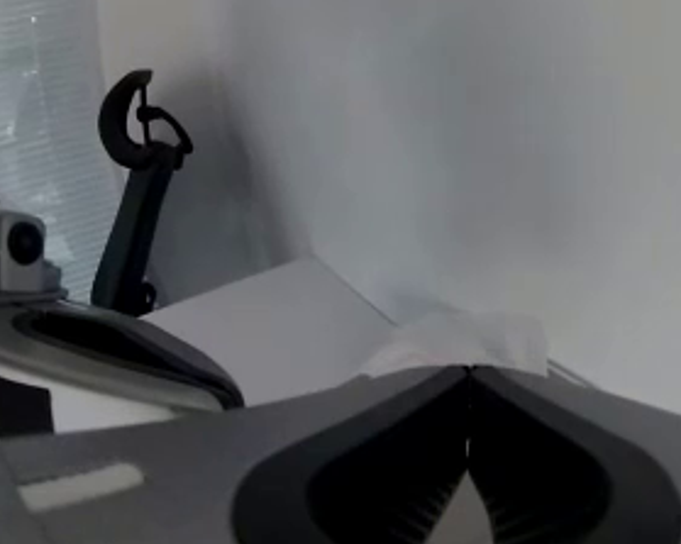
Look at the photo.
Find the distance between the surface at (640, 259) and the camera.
13 centimetres.
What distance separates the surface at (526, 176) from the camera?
17 centimetres.
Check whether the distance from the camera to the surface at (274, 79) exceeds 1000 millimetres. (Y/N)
N.
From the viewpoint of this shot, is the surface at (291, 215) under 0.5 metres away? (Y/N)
N.
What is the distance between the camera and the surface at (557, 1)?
11 centimetres.
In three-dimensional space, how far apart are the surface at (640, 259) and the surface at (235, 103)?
82 centimetres.
